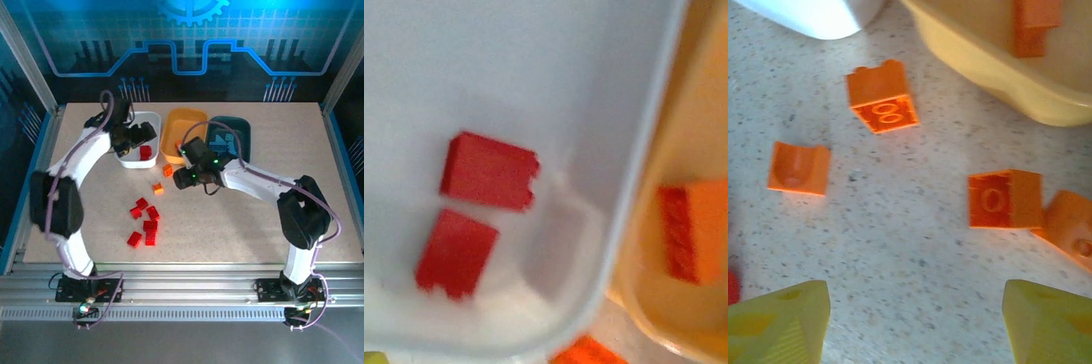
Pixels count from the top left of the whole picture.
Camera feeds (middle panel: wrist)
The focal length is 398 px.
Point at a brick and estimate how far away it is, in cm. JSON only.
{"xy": [697, 229], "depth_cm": 24.1}
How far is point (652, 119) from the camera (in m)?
0.186
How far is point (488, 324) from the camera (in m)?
0.191
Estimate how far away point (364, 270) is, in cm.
19.6
